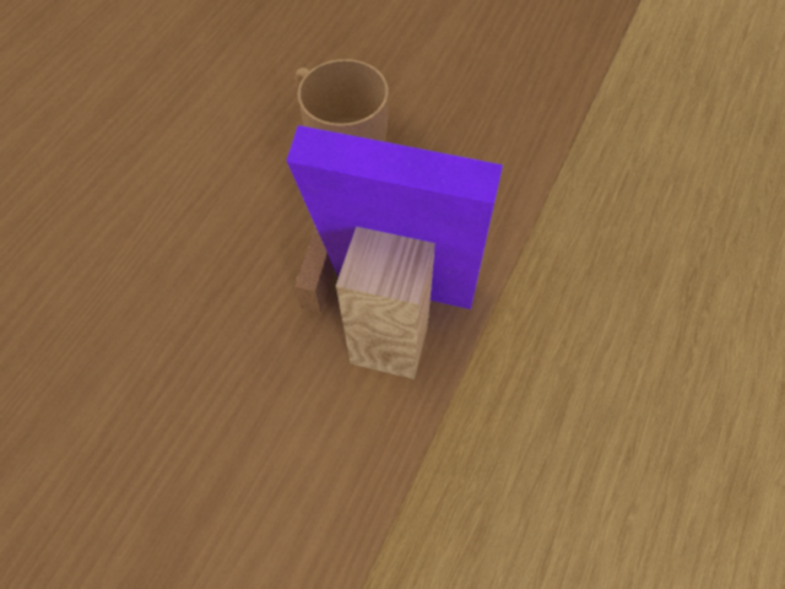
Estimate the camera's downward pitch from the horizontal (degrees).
62°.
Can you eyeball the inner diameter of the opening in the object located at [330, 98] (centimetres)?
8.9cm.
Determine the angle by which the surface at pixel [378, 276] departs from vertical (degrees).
90°.
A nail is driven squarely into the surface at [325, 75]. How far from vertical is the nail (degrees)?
89°.
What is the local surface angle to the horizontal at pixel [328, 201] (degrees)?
79°.
